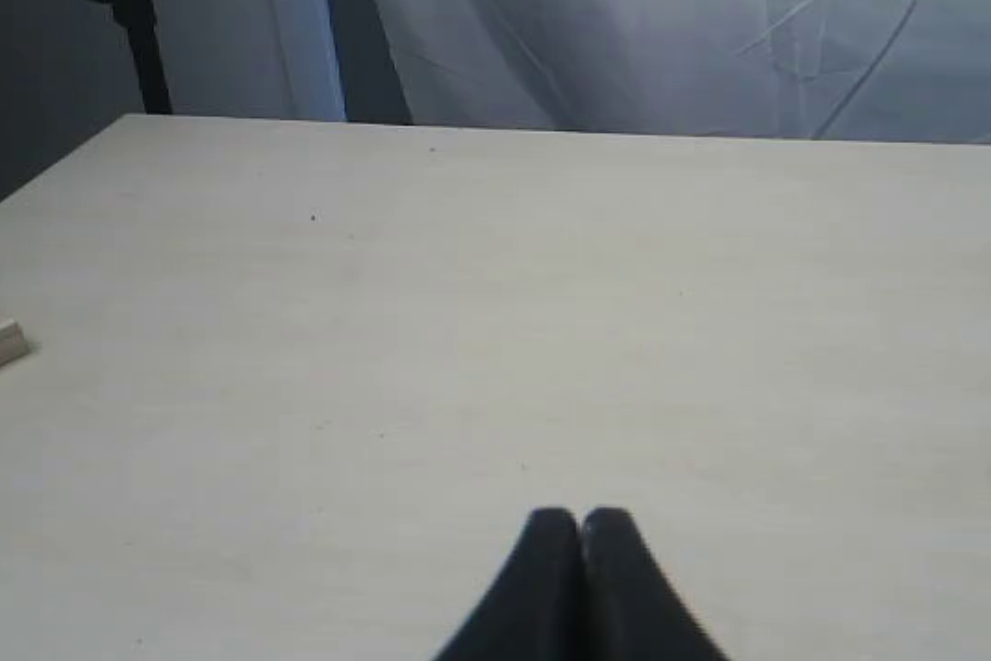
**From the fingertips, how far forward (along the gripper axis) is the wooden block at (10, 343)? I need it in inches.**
11.3in

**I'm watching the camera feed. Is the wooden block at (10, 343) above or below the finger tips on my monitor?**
above

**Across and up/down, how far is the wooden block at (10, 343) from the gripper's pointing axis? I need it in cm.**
left: 25.7cm and down: 8.1cm

